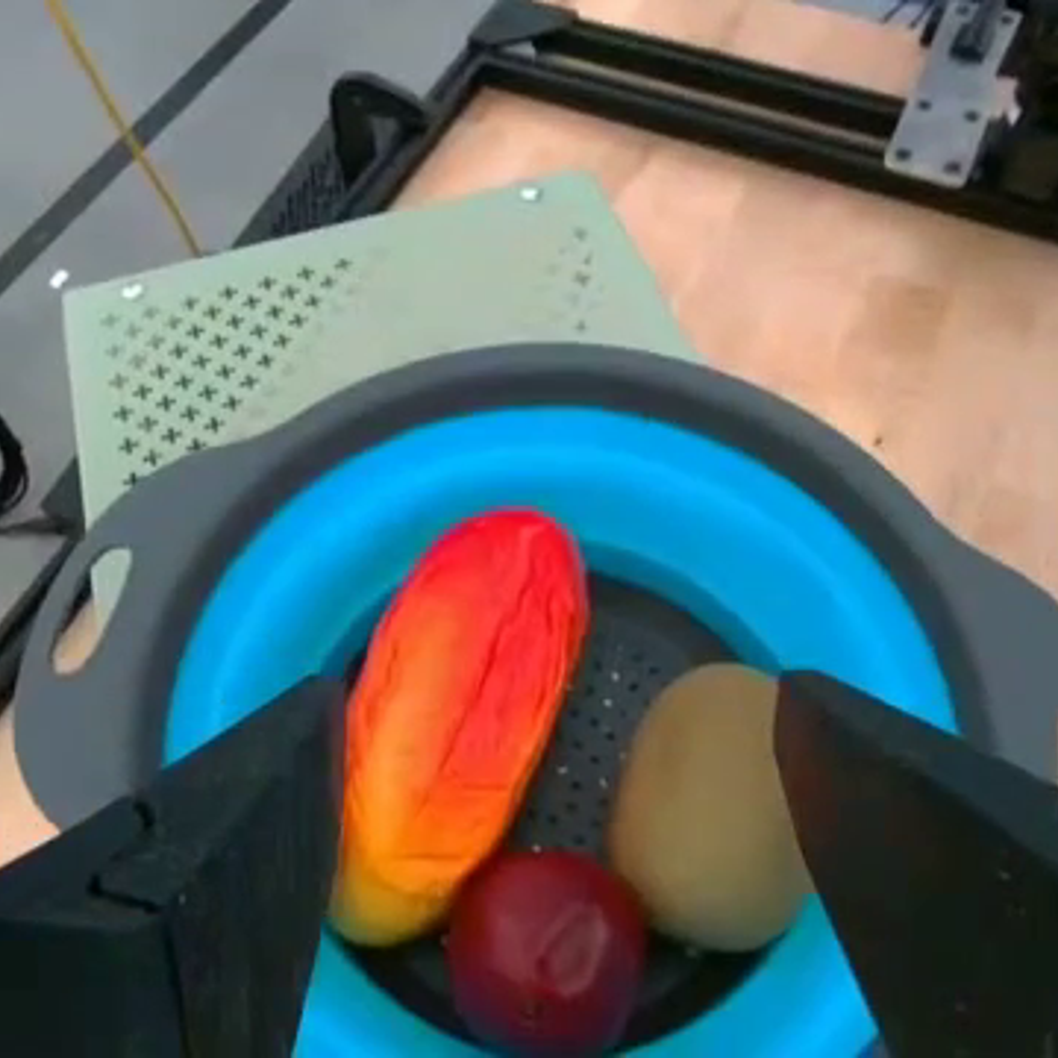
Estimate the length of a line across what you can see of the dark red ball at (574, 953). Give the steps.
Real size ~ 4.6 cm
Opposite edges: (445, 953), (648, 953)
Size in the image = 648 - 445 = 203 px
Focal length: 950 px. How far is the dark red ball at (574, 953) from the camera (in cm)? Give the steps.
Depth = focal length * real size / size in the image = 950 * 4.6 / 203 = 21.5 cm
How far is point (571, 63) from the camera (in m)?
0.686
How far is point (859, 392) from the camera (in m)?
0.535
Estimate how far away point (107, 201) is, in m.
1.918
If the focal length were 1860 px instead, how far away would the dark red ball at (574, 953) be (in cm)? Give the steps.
Depth = focal length * real size / size in the image = 1860 * 4.6 / 203 = 42.1 cm
